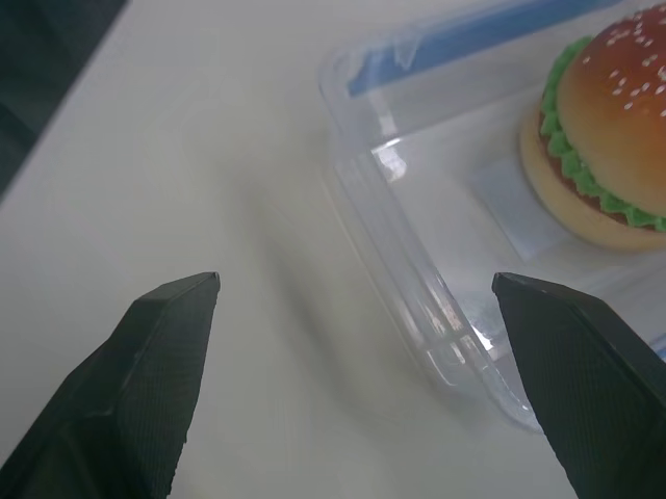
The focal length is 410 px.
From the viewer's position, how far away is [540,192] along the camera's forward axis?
20.0 cm

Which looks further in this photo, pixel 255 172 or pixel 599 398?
pixel 255 172

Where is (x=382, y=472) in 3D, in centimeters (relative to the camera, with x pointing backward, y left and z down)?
(-16.1, -1.9, 8.8)

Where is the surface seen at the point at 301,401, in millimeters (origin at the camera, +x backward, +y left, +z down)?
(-172, 13, 63)

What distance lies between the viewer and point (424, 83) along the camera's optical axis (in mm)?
219

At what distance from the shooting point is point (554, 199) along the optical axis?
19.5 centimetres

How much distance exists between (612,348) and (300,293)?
137 millimetres

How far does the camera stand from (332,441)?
0.166 m

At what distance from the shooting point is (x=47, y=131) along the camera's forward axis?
210mm

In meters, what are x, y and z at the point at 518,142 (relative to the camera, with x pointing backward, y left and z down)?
(-0.212, -0.096, -0.056)

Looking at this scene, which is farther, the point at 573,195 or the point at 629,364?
the point at 573,195

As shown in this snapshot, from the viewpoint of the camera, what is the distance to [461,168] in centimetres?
20.2

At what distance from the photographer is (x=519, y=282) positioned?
0.091 meters

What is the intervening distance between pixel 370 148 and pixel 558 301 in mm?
146

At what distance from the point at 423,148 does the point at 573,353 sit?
151 millimetres

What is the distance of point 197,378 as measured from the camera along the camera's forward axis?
0.086 metres

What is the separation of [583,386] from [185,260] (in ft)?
0.535

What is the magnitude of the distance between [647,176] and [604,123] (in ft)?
0.090

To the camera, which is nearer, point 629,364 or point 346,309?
point 629,364

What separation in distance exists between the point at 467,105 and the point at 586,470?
0.189 meters

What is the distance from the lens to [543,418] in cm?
8.0
